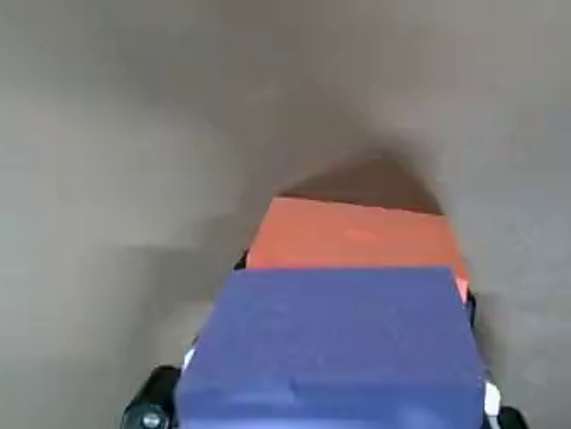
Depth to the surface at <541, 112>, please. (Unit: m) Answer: approx. 0.218 meters
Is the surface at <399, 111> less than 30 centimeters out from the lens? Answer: yes
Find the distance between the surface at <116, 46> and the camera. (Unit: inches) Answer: approx. 9.1 inches
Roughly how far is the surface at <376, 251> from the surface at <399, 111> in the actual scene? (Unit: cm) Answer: approx. 5.3 centimeters
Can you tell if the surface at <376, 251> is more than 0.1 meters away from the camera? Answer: yes
